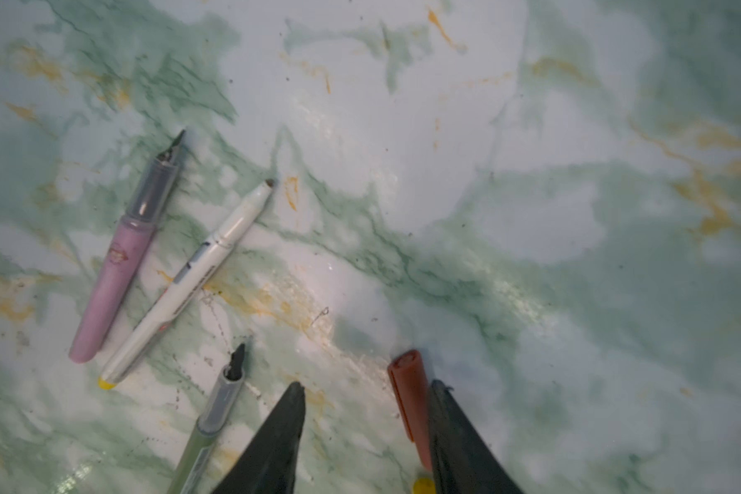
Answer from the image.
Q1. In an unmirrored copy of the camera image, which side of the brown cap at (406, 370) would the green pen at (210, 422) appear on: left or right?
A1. Left.

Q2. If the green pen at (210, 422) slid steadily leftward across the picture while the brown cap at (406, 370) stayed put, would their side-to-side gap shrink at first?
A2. No.

